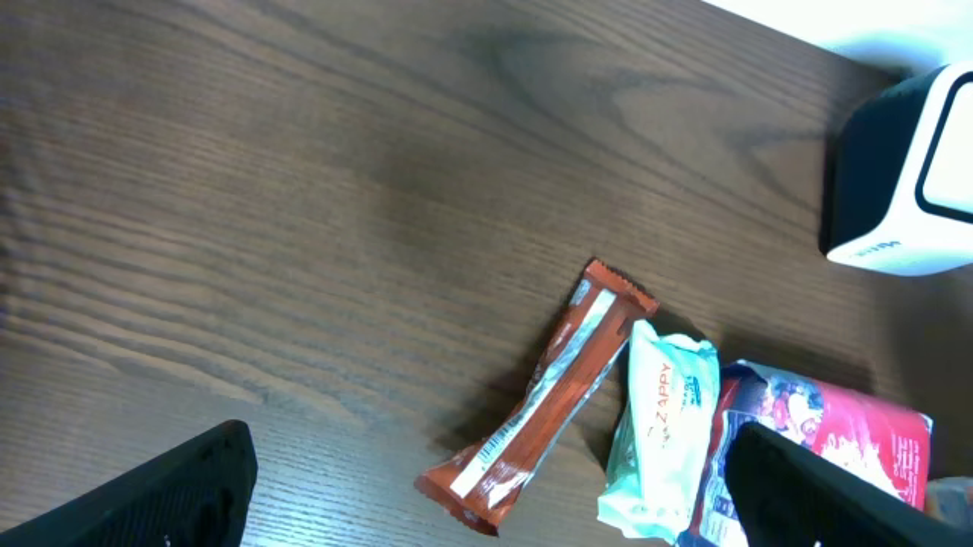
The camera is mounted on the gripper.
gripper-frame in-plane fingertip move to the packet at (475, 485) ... left by 0.7 centimetres, then down by 13.7 centimetres
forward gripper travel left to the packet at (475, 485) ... 10.9 centimetres
